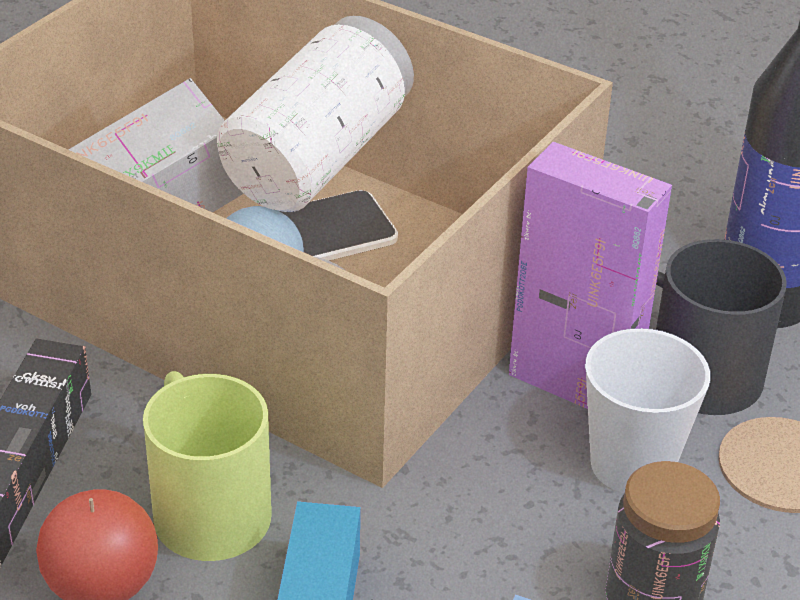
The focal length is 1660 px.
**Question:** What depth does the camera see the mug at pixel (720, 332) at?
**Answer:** 1144mm

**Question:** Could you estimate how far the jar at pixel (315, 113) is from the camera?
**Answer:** 1163mm

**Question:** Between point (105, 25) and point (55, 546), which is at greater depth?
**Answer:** Point (105, 25)

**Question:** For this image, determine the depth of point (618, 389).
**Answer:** 1147mm

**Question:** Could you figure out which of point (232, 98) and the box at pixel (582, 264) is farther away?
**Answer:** Point (232, 98)

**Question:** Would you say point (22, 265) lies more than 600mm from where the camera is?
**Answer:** Yes

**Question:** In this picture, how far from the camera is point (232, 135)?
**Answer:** 1165mm

